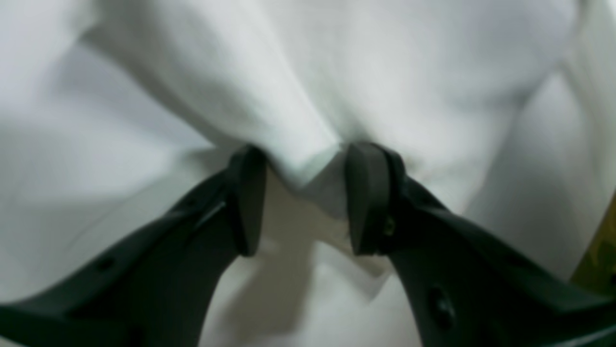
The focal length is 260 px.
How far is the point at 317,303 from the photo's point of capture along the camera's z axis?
12.9 centimetres

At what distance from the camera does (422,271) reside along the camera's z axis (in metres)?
0.078

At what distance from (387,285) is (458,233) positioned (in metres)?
0.081

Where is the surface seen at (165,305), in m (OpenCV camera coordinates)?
(-0.037, 0.032, 0.065)

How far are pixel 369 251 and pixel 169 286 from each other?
0.198 ft

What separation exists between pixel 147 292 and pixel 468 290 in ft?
0.244

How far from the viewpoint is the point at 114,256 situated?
0.193ft

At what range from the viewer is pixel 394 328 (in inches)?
5.34

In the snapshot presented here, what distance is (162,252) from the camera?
0.063 metres

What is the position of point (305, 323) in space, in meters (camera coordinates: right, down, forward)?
(-0.004, 0.072, 0.129)

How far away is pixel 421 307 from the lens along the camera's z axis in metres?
0.079

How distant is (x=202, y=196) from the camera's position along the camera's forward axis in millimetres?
82

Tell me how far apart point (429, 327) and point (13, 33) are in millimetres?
162

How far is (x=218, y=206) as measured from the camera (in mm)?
80

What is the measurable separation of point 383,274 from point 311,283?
0.037 metres

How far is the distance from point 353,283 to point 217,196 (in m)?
0.084

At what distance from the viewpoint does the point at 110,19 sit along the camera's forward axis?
0.094 meters

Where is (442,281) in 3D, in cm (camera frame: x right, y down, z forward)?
(3.5, 2.8, 7.0)
